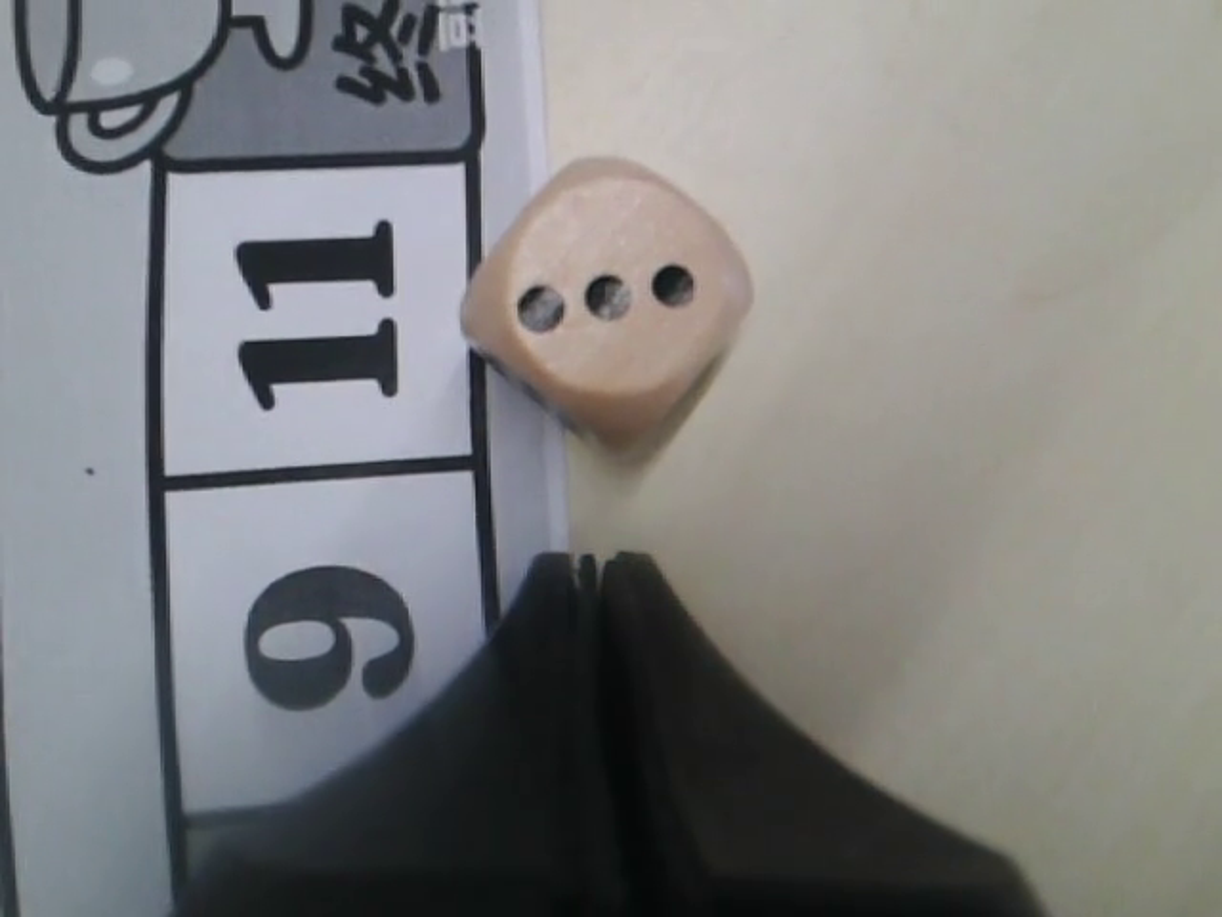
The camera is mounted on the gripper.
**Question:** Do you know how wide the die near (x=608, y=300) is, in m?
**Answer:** 0.028 meters

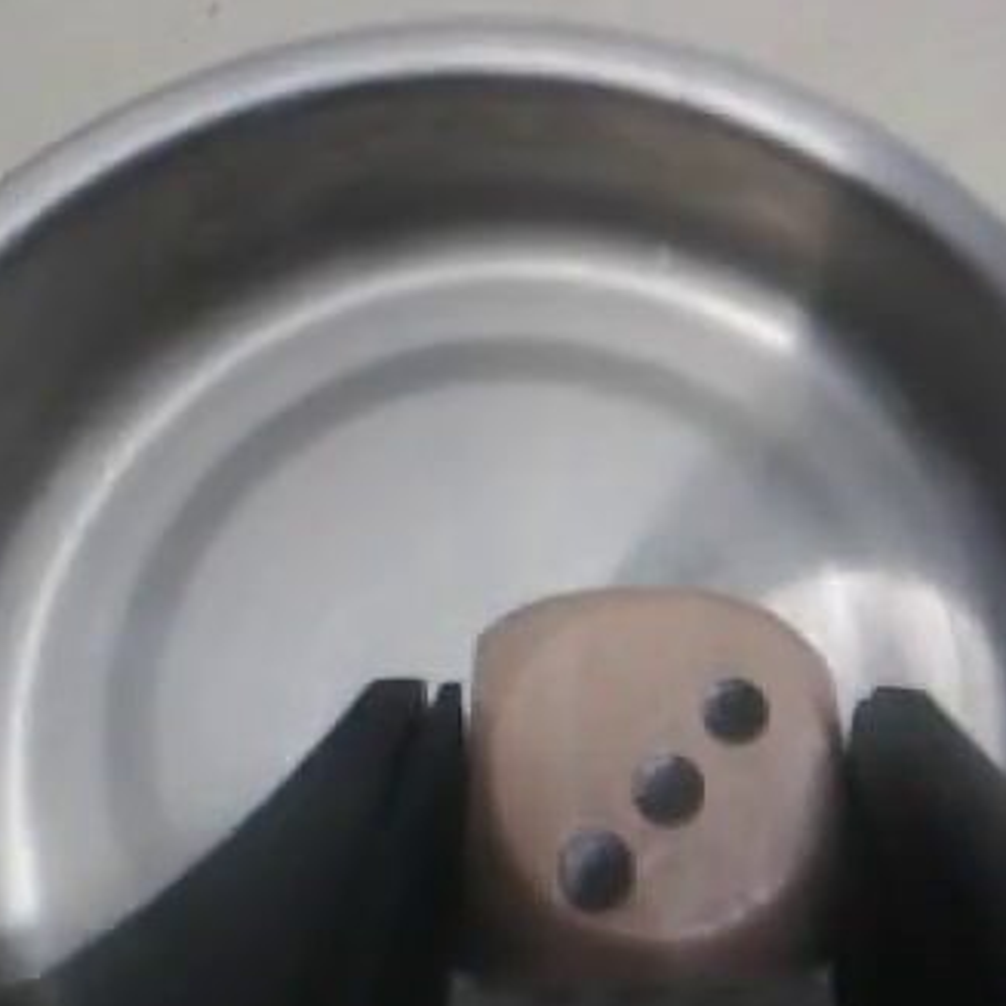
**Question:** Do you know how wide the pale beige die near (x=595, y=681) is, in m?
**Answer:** 0.026 meters

